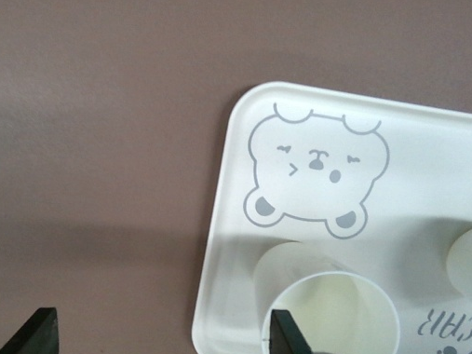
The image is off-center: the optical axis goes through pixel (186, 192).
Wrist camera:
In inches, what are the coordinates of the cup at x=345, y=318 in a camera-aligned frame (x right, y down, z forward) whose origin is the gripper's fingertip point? (4.9, 1.1, 3.6)
